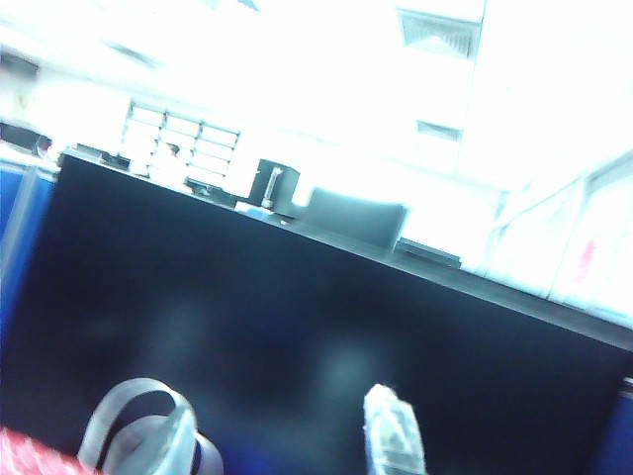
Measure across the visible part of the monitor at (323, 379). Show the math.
Actual size ≈ 59.6 cm
Edges: (20, 290), (592, 459)
Size in the image = sqrt((592 - 20)^2 + (459 - 290)^2) = 596 px
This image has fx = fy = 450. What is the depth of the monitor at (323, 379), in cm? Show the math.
Distance = focal length * actual size / size in the image = 450 * 59.6 / 596 = 45.0 cm
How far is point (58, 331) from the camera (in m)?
0.474
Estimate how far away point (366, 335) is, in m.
0.442
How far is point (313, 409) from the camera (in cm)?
44.8
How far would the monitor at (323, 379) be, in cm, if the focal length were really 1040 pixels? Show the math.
Distance = focal length * actual size / size in the image = 1040 * 59.6 / 596 = 104.0 cm
